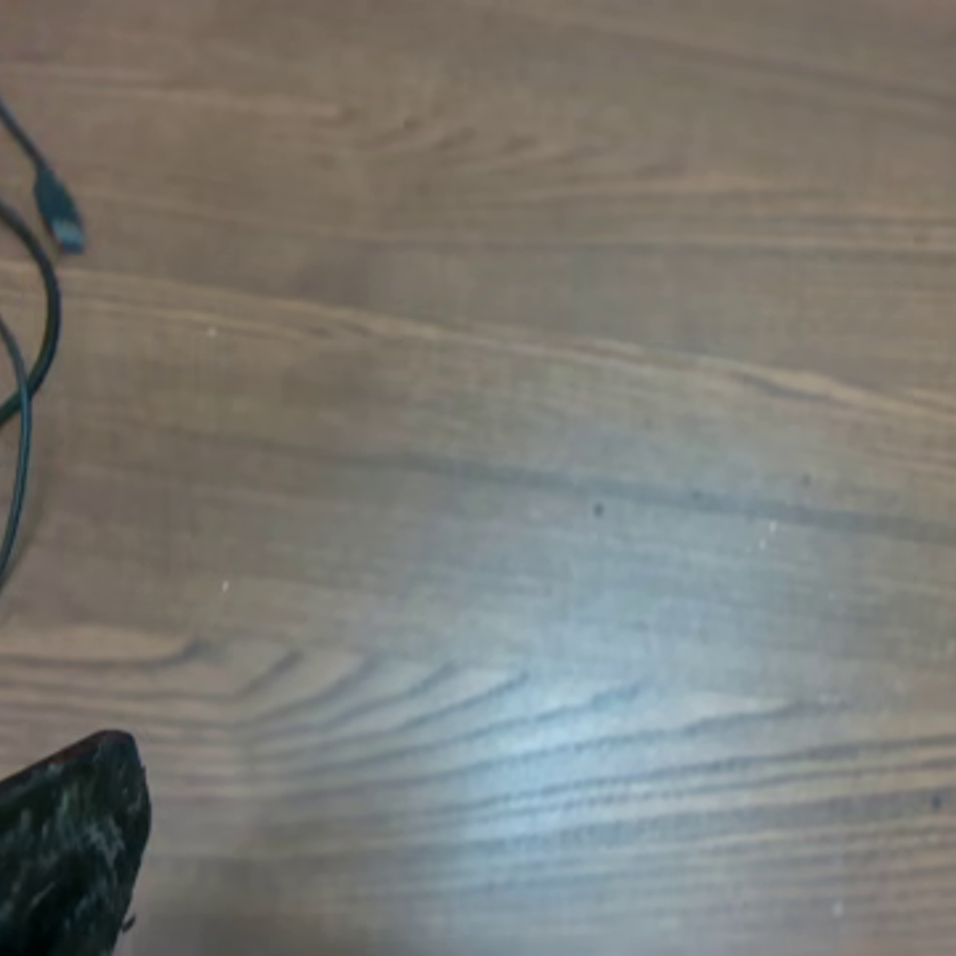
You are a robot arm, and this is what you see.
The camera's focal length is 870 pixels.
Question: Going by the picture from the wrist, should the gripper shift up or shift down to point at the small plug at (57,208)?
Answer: up

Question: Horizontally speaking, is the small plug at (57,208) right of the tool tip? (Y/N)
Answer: N

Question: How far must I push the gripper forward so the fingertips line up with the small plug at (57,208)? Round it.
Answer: 34 cm

